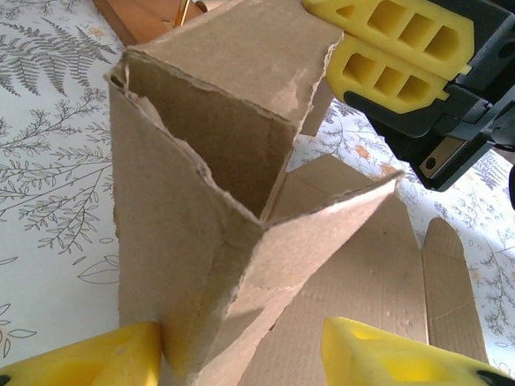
The straight-line distance between the gripper tips and the paper box at (207, 264) is 4.4 centimeters.
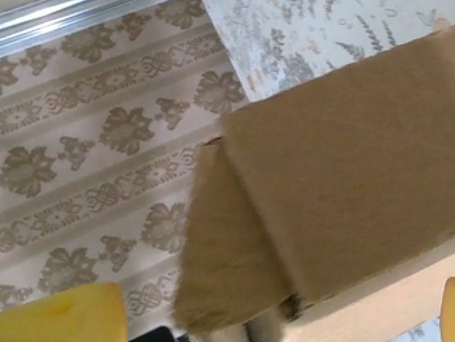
The straight-line distance between the gripper tips and the box at (442, 125) is 4.5 centimeters.
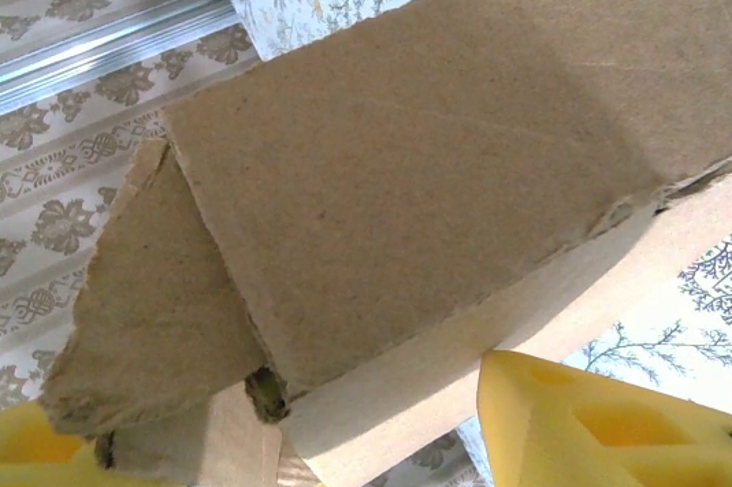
The straight-line distance between the gripper tips and the paper box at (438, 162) is 4.7 centimeters.
